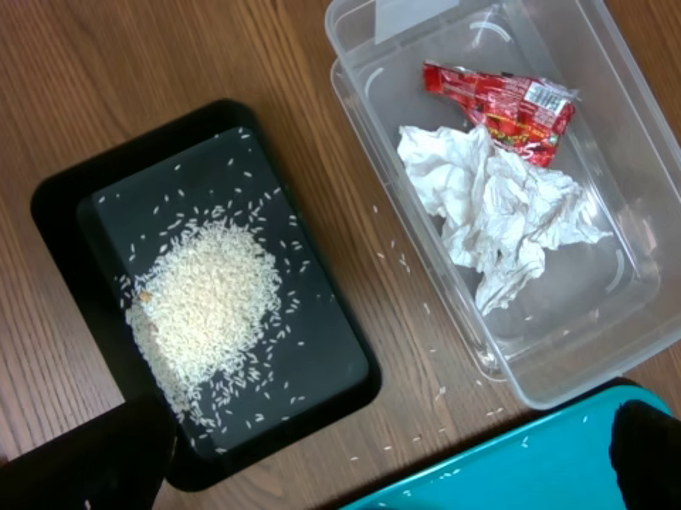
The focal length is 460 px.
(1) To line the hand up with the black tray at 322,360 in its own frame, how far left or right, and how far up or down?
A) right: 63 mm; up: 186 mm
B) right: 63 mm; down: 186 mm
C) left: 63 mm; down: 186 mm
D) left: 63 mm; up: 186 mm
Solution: C
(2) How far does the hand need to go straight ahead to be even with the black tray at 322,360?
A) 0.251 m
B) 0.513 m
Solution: A
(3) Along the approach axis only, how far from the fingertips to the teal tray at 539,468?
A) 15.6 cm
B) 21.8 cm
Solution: B
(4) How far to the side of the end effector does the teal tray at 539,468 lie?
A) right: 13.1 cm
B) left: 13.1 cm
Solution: A
